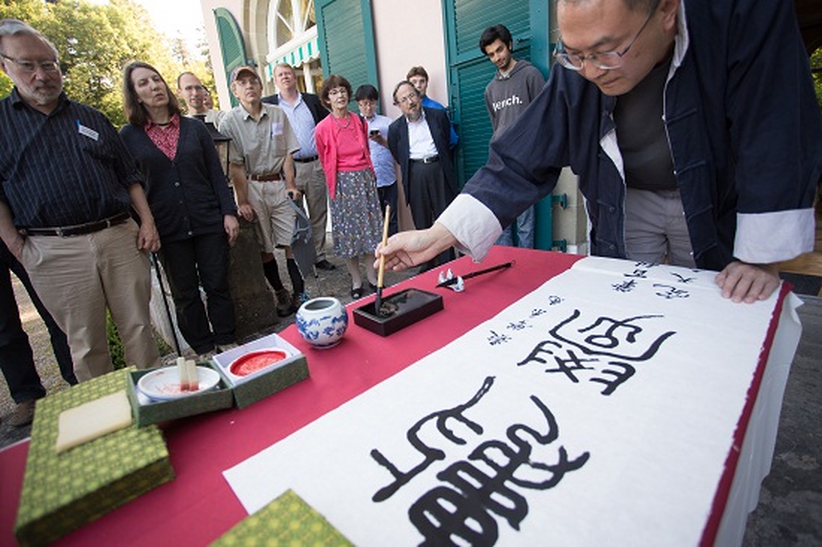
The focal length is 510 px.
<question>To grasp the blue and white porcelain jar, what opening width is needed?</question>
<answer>Roughly 10.2cm</answer>
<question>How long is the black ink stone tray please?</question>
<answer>Roughly 19.3cm</answer>
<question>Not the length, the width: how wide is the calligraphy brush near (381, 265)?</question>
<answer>Roughly 1.0cm</answer>
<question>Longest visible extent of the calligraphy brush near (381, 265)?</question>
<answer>Roughly 24.0cm</answer>
